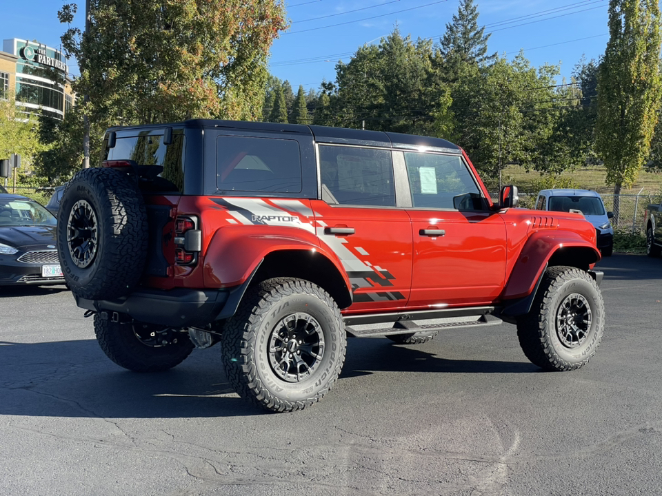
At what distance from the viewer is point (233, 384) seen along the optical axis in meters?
4.98

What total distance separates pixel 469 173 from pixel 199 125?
2607 mm

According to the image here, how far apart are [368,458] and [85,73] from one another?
2141cm

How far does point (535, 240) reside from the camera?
658 centimetres

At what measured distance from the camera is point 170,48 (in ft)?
73.8

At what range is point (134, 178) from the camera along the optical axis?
17.2 feet

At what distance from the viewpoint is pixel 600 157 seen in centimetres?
2725

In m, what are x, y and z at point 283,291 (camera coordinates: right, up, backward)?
(-0.33, -0.30, -5.08)

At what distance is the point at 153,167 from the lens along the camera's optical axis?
5.30m

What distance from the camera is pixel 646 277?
14.6 meters

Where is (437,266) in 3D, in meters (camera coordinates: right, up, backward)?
(0.88, -0.15, -5.99)

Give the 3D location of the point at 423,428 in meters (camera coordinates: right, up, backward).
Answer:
(0.61, -1.20, -4.79)

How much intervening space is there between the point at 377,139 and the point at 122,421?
9.57ft

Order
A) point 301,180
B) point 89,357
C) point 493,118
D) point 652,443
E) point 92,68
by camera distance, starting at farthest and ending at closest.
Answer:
point 493,118
point 92,68
point 89,357
point 301,180
point 652,443

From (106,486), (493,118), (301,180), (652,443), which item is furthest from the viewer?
(493,118)

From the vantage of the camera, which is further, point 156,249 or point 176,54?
point 176,54

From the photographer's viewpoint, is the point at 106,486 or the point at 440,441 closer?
the point at 106,486

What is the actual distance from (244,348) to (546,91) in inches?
2025

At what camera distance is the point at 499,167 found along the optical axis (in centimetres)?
4803

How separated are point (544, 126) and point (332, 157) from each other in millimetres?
49964

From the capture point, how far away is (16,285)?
35.5 ft

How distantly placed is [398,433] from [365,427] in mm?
241

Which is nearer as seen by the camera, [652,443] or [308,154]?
[652,443]
